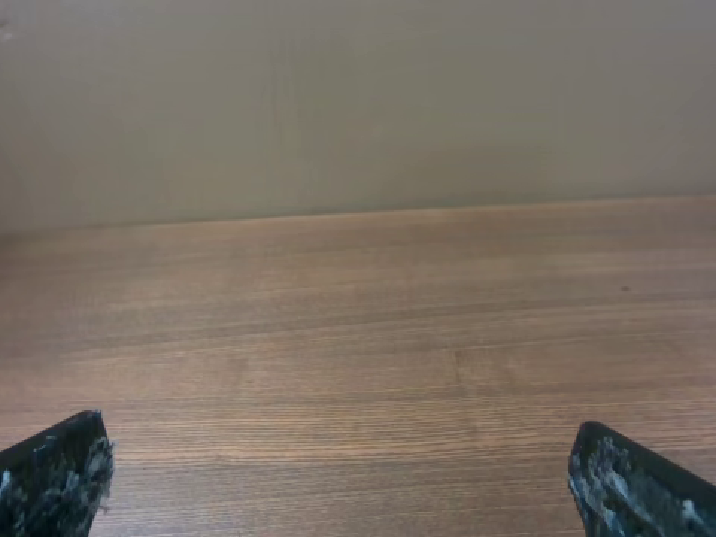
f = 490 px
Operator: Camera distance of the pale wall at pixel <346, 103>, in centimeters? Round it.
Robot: Around 57 cm.
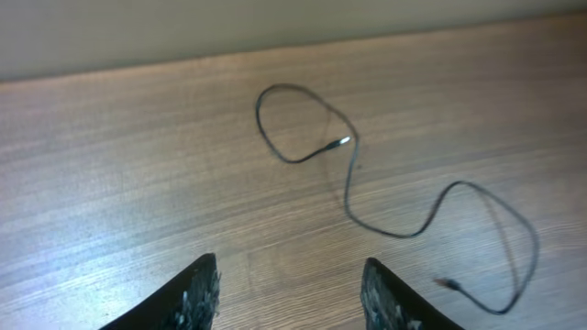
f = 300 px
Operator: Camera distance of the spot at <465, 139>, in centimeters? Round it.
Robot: Around 44 cm.
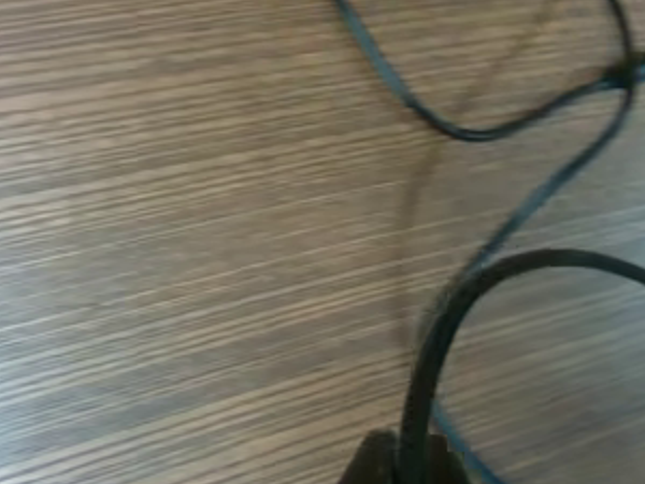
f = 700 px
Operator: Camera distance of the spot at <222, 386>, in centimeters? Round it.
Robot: Around 20 cm.
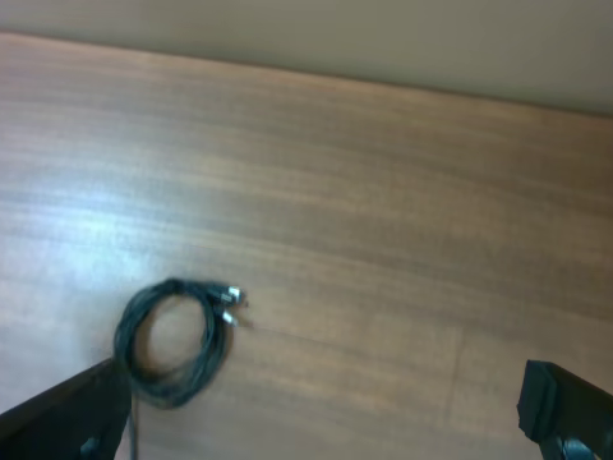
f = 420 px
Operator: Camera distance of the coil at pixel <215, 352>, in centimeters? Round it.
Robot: Around 45 cm.
